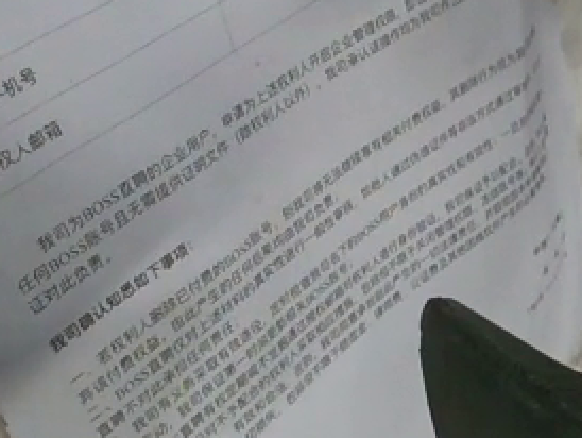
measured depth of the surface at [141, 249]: 0.175 m
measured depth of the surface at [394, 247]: 0.235 m
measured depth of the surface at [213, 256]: 0.189 m
